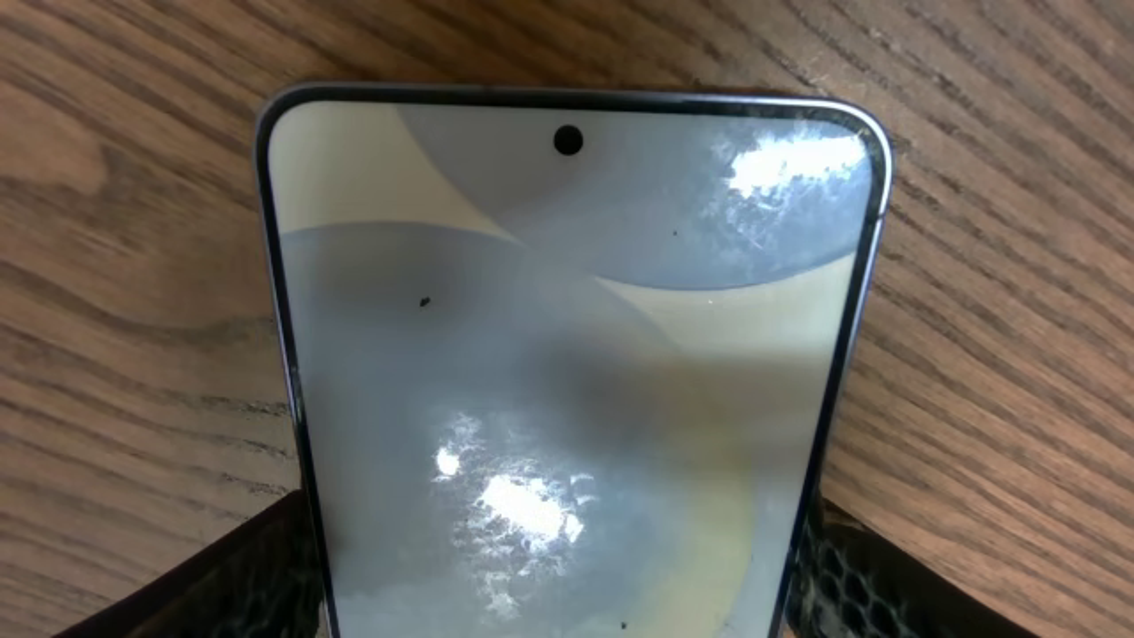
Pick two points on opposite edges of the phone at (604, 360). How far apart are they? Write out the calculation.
True size: about 7.3 cm
Edges: (286, 360), (847, 360)
Size in the image = 847 - 286 = 561 px
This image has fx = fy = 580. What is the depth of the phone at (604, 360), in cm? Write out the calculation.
Distance = focal length * true size / size in the image = 580 * 7.3 / 561 = 7.5 cm
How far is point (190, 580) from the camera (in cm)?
6.4
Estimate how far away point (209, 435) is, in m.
0.092
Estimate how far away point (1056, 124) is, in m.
0.074
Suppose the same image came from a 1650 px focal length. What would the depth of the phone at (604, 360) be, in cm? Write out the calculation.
Distance = focal length * true size / size in the image = 1650 * 7.3 / 561 = 21.5 cm
